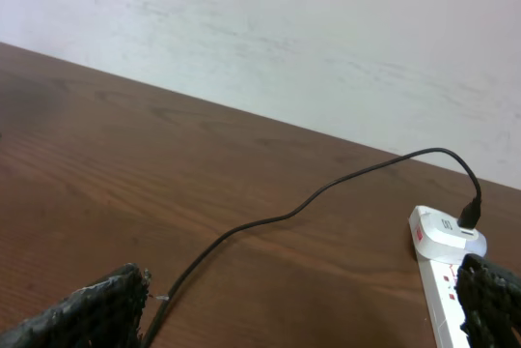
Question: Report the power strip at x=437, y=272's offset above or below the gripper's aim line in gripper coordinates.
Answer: Down: 15.5 cm.

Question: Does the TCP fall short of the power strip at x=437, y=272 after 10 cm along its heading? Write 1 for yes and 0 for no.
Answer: 1

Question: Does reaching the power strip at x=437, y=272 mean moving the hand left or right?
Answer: Right.

